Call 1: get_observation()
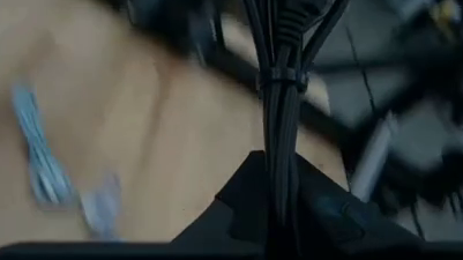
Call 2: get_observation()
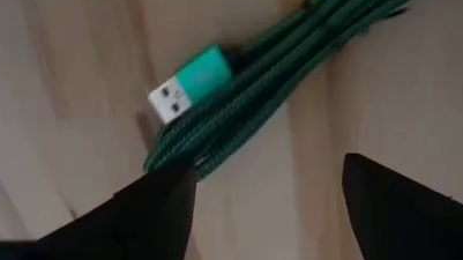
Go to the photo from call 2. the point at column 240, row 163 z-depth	144 mm
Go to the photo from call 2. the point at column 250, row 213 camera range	158 mm
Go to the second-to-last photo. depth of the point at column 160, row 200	366 mm
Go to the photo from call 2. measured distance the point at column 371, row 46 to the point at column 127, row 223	93 mm
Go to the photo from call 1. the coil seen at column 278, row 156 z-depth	89 mm
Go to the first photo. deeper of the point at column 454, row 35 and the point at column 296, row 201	the point at column 454, row 35
